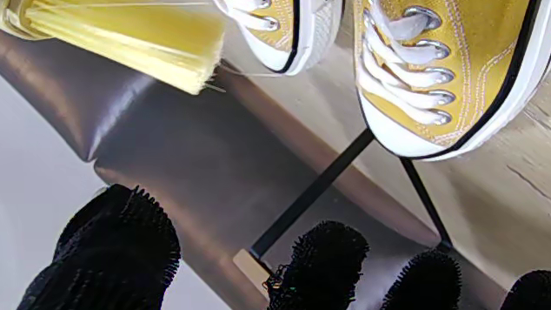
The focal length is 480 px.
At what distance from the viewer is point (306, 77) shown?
17.77 inches

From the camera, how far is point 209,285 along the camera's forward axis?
0.55 meters

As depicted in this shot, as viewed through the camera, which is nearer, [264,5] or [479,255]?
[264,5]

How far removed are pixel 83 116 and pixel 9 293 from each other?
238mm

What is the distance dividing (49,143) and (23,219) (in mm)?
104

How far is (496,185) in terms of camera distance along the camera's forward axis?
0.31 metres

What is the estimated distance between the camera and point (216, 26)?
0.18 meters

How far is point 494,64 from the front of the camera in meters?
0.16

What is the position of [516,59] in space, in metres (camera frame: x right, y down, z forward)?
(0.085, -0.033, 0.163)

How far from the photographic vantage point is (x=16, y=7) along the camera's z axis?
6.58 inches

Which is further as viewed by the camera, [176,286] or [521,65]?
[176,286]

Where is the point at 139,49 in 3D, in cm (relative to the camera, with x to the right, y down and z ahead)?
(-4.7, -3.6, 17.6)

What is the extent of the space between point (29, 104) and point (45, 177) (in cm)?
11.0

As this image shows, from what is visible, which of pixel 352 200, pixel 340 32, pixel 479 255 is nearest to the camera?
pixel 340 32

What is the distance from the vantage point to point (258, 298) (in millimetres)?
528

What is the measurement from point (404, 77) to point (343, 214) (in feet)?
1.21

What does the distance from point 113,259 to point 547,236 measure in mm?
317

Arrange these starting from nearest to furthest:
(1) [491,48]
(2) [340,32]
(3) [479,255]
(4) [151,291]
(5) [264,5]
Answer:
(4) [151,291]
(1) [491,48]
(5) [264,5]
(2) [340,32]
(3) [479,255]

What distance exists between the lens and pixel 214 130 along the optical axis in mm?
616

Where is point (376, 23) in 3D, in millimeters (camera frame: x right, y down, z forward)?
(36, -46, 169)

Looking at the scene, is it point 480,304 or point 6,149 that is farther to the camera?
point 6,149

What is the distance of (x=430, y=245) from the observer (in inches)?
19.81

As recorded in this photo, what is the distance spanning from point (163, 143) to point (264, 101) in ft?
0.46
